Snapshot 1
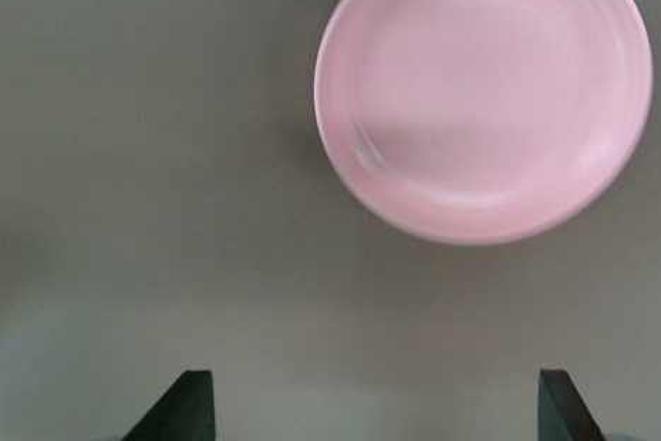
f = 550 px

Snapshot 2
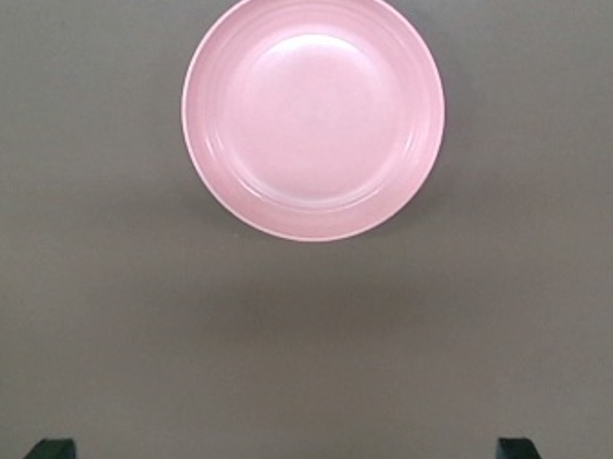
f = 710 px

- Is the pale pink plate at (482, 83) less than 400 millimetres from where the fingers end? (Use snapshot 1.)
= yes
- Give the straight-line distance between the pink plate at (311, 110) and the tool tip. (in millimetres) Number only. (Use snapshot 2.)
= 413
